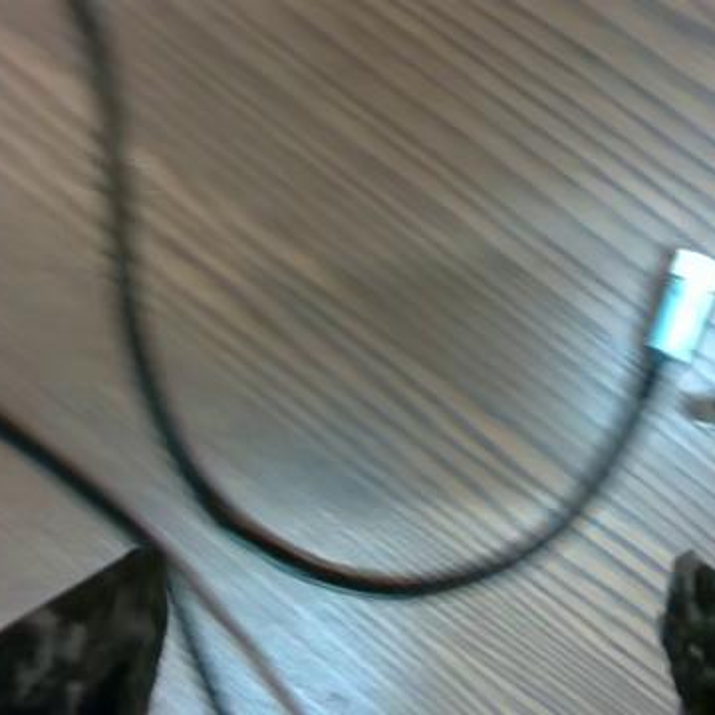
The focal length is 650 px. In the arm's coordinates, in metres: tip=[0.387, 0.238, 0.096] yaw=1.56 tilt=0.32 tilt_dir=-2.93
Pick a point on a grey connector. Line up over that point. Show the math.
Grey connector: at (696, 275)
Where the gripper would land: (443, 424)
Offset right in the picture ≈ 0.071 m
Offset up in the picture ≈ 0.046 m
Picture right, in the arm's axes = (cos(yaw), sin(yaw)) = (cos(1.56), sin(1.56)) = (0.011, 1.000)
Picture up, in the arm's axes = (-sin(yaw), cos(yaw)) = (-1.000, 0.011)
Move = offset right × picture right + offset up × picture up = 0.071 × (0.011, 1.000) + 0.046 × (-1.000, 0.011) = (-0.045, 0.072) m
Goal = tip + move = (0.387, 0.238) + (-0.045, 0.072) = (0.342, 0.310) m
Length of the move = √((-0.045)² + 0.072²) = 0.085 m
Lined up to begin with (within 0.02 m)? 0.085 ≥ 0.02, so no
